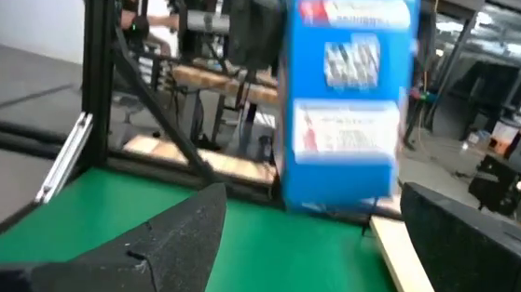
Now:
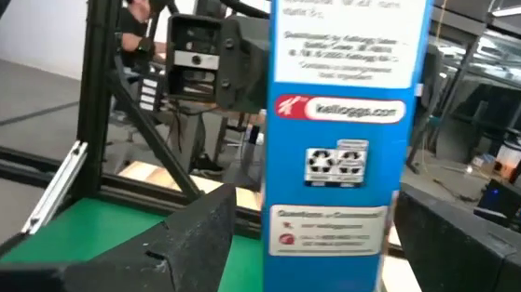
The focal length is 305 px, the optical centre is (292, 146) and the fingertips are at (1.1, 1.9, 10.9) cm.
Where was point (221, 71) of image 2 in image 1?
[232, 32]
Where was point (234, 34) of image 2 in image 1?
out of view
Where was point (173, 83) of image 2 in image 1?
[186, 46]
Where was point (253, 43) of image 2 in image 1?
[261, 3]
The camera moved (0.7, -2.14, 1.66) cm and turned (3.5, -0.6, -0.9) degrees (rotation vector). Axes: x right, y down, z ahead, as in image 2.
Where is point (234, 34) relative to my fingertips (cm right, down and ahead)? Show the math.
In image 1: out of view, so can't triangulate
Estimated depth: about 18.7 cm
Right of the camera = (x - centre x) * depth / focal length = (234 - 292) * 18.7 / 305 = -3.6 cm
Down from the camera = (y - centre y) * depth / focal length = (34 - 146) * 18.7 / 305 = -6.9 cm
Offset = (right, down, depth) - fingertips = (-3.6, -6.9, 18.7) - (1.1, 1.9, 10.9) = (-4.7, -8.8, 7.8) cm
Between the fingers? no
